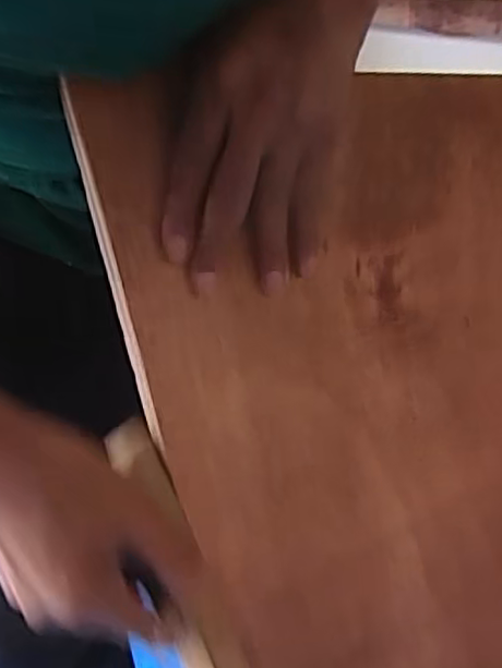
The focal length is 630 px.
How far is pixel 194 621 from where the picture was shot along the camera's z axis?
0.356 meters

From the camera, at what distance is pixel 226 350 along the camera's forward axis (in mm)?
397

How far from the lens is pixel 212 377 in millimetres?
393

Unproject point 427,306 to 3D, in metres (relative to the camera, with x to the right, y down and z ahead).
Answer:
(0.132, -0.018, 0.461)

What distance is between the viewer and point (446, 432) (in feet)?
1.540

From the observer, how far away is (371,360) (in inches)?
17.41

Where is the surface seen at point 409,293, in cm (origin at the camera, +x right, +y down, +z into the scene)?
(11.7, -2.7, 45.4)

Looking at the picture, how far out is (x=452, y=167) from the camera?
1.530 ft

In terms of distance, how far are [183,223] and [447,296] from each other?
0.208 meters

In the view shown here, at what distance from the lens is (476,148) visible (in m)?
0.476

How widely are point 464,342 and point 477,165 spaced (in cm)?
13.0

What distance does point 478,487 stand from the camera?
488 millimetres

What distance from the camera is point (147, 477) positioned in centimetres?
37.8

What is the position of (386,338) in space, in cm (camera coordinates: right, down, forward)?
(10.0, 0.5, 44.7)

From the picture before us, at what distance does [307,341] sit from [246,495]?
10.8 cm
